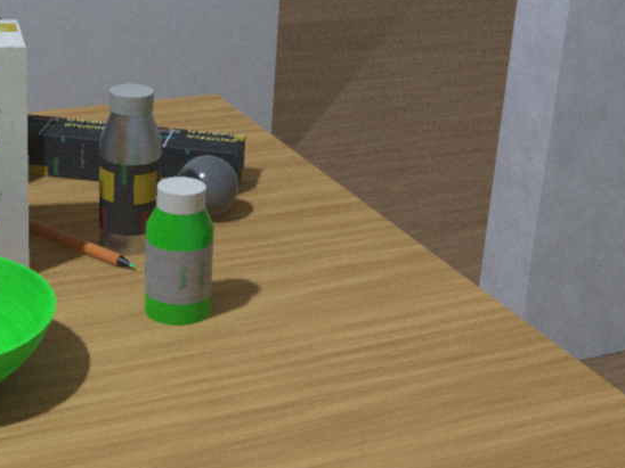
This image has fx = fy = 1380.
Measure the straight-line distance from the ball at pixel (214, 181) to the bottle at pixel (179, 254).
Approx. 16.3 centimeters
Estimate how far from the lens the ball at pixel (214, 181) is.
Approx. 100.4 centimeters
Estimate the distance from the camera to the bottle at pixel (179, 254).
Approx. 84.9 centimeters
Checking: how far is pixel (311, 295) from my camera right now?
Approx. 92.3 centimeters
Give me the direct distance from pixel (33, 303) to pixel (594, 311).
Approx. 178.0 centimeters
